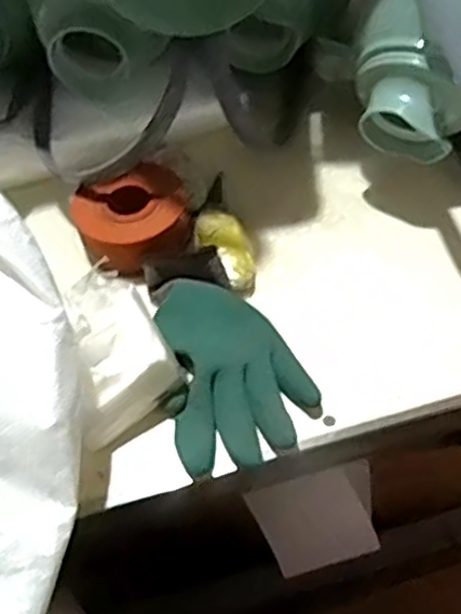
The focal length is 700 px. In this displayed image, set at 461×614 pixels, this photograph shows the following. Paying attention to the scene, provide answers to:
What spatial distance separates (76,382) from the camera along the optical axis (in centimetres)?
45.3

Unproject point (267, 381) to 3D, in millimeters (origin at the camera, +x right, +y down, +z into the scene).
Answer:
(28, 56, 524)

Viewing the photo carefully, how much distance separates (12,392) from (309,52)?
503 mm

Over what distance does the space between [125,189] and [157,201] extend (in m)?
0.038

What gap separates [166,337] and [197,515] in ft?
1.646

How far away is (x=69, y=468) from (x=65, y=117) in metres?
0.390

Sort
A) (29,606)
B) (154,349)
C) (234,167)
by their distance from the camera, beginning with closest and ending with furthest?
(29,606)
(154,349)
(234,167)

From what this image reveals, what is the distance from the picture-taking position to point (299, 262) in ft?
2.057

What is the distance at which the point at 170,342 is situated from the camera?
0.551 m

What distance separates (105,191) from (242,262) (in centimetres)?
14.0

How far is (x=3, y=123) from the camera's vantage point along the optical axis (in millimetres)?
658

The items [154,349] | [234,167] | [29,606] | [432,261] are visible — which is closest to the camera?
[29,606]

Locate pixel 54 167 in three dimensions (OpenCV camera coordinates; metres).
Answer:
(-0.162, -0.128, 0.654)

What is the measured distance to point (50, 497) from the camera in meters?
0.432

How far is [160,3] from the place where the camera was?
58.6cm

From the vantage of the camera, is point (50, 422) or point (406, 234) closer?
point (50, 422)

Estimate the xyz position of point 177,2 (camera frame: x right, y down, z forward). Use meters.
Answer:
(-0.044, -0.253, 0.600)

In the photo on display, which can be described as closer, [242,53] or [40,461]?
[40,461]

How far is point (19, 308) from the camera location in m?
0.458

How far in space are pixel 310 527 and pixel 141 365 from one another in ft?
1.077

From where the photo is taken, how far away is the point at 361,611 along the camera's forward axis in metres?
0.942

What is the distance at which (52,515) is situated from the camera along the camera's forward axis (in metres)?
0.430

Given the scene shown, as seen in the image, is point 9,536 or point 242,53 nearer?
point 9,536
